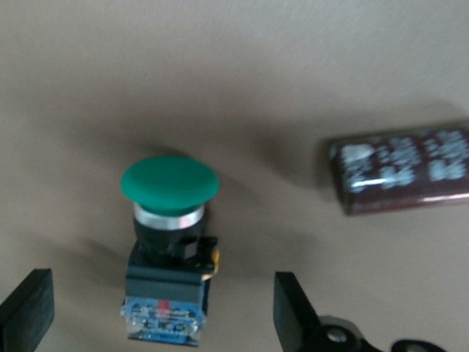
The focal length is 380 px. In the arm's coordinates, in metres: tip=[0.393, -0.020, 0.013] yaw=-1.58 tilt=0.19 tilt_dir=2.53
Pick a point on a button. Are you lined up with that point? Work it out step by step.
Button: pixel (169, 245)
Where the gripper would land: (167, 281)
Gap right in the picture ≈ 0.003 m
Gap up in the picture ≈ 0.023 m
Picture right, in the arm's axes = (cos(yaw), sin(yaw)) = (cos(-1.58), sin(-1.58)) = (-0.009, -1.000)
Picture up, in the arm's axes = (-sin(yaw), cos(yaw)) = (1.000, -0.009)
Move = gap right × picture right + gap up × picture up = 0.003 × (-0.009, -1.000) + 0.023 × (1.000, -0.009) = (0.023, -0.003) m
Goal = tip + move = (0.393, -0.020) + (0.023, -0.003) = (0.416, -0.023) m
Length of the move = √(0.023² + (-0.003)²) = 0.023 m
Lined up (within 0.02 m)? 0.023 ≥ 0.02, so no
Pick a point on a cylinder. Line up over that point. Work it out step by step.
Cylinder: pixel (418, 168)
Where the gripper would land: (167, 281)
Gap right in the picture ≈ 0.090 m
Gap up in the picture ≈ 0.059 m
Picture right, in the arm's axes = (cos(yaw), sin(yaw)) = (cos(-1.58), sin(-1.58)) = (-0.009, -1.000)
Picture up, in the arm's axes = (-sin(yaw), cos(yaw)) = (1.000, -0.009)
Move = gap right × picture right + gap up × picture up = 0.090 × (-0.009, -1.000) + 0.059 × (1.000, -0.009) = (0.058, -0.091) m
Goal = tip + move = (0.393, -0.020) + (0.058, -0.091) = (0.451, -0.111) m
Length of the move = √(0.058² + (-0.091)²) = 0.108 m
Lined up already (within 0.02 m)? 0.108 ≥ 0.02, so no
